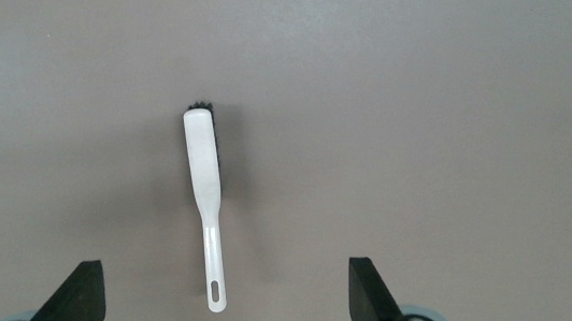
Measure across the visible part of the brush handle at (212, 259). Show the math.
True size ≈ 12.1 cm
Edge pixels: (210, 221), (217, 312)
Size in pixels = √((217 - 210)² + (312 - 221)²) = 91 px
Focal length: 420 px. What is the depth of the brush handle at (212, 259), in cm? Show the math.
Distance from the camera = focal length · true size / size in pixels = 420 · 12.1 / 91 = 55.8 cm
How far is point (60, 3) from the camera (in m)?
0.587
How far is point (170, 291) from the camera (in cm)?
64.9
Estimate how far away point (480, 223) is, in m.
0.630
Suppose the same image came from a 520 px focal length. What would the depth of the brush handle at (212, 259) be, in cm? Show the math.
Distance from the camera = focal length · true size / size in pixels = 520 · 12.1 / 91 = 69.1 cm
